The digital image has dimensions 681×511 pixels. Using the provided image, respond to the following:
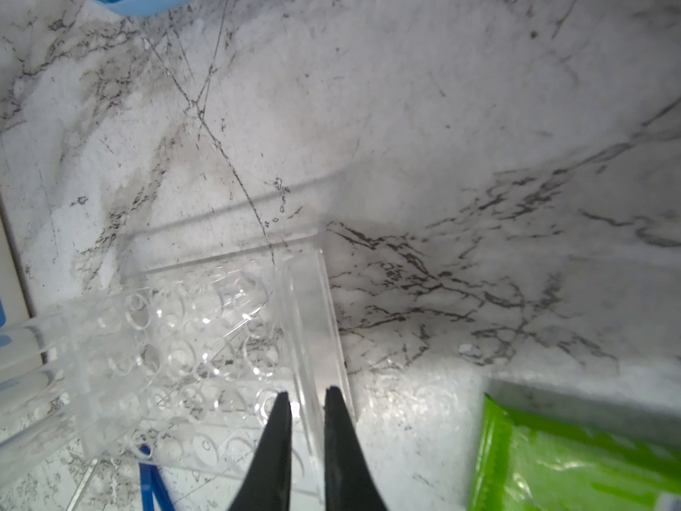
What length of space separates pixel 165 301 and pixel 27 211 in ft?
0.442

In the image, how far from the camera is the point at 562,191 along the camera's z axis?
9.7 cm

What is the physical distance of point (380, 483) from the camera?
0.130m

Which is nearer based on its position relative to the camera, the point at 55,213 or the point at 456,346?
the point at 456,346

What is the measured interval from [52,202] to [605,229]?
0.899 feet

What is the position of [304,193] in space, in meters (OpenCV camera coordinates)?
(-0.016, -0.024, 0.117)

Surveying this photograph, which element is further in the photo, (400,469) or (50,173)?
(50,173)

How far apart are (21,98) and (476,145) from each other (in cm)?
26.2

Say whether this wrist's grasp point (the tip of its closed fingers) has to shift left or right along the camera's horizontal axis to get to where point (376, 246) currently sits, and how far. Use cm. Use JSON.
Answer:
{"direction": "right", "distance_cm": 2.7}

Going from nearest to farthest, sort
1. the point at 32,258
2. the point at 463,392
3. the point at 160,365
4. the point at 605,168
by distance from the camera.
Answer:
the point at 605,168, the point at 463,392, the point at 160,365, the point at 32,258

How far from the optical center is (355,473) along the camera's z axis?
64 mm

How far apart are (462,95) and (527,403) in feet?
0.329

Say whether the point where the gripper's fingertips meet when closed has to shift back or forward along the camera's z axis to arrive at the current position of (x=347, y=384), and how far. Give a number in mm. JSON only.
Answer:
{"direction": "forward", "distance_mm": 30}

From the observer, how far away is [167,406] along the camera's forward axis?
155mm

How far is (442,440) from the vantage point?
120 mm

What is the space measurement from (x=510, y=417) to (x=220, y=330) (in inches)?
4.74

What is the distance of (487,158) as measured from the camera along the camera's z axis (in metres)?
0.100

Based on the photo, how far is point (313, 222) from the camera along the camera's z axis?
0.388 feet

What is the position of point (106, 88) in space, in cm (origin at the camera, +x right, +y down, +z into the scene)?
(-12.6, -8.4, 13.5)

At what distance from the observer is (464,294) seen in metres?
0.109

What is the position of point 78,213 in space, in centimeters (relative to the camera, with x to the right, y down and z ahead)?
(-16.2, -2.4, 15.6)

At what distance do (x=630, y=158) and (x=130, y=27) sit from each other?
0.205 m

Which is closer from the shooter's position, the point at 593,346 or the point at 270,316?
the point at 593,346

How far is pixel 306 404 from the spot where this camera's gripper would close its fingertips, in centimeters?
4.0

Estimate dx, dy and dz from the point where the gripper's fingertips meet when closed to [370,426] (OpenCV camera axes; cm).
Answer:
(2.6, 2.1, 3.2)

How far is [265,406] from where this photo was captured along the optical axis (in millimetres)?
138

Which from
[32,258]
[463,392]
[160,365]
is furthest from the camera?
[32,258]
